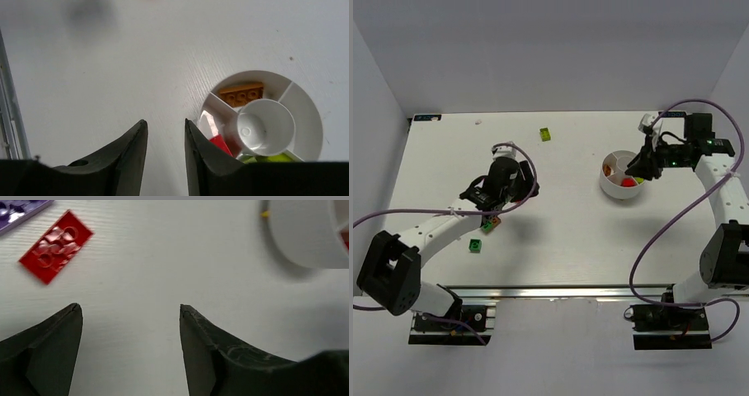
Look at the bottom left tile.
How far left/right must the TCP travel to sit in line with the red lego near <56, 246>?
1) 6.9 cm right
2) 6.9 cm left
2
By how much should the gripper move forward to bring its tips level with the white divided bowl near <311, 218>?
1) 30.1 cm
2) 15.4 cm
3) 7.9 cm
2
How deep is the red lego near <56, 246> relative to the fingertips, in the gripper's pointing direction?
1) 1.9 cm
2) 4.1 cm
3) 8.8 cm
3
